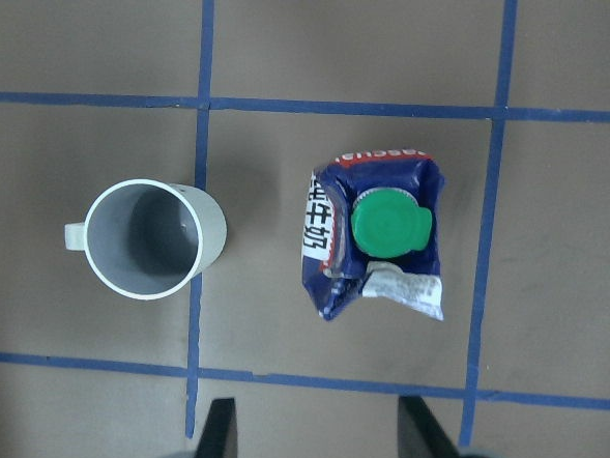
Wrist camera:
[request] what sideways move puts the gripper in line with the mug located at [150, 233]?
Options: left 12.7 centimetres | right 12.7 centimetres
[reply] left 12.7 centimetres
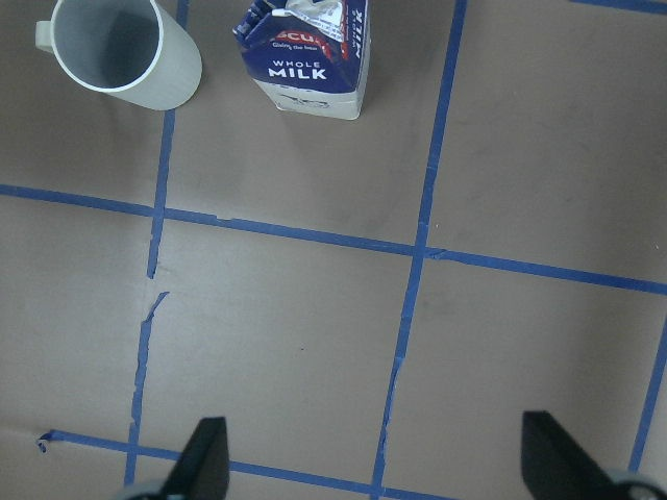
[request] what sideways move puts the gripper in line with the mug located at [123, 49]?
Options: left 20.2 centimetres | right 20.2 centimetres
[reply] left 20.2 centimetres
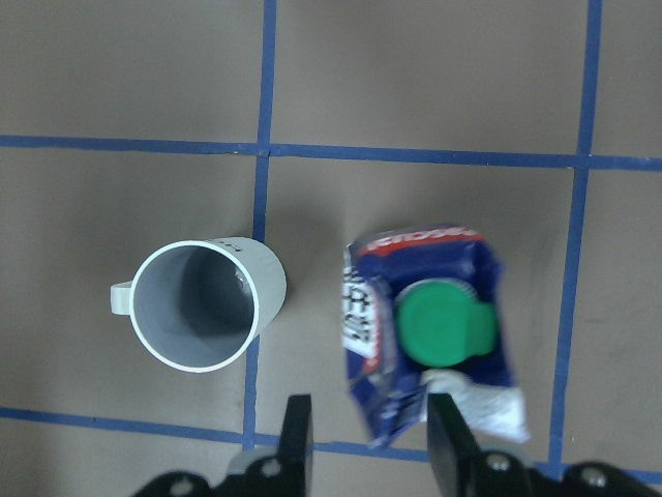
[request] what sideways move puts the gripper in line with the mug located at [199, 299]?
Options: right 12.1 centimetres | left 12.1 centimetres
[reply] left 12.1 centimetres
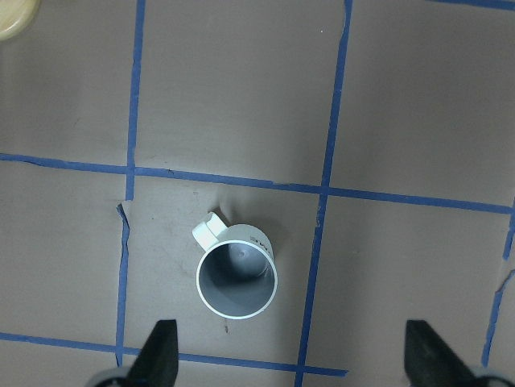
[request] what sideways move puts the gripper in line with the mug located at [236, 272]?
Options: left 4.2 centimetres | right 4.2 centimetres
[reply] left 4.2 centimetres
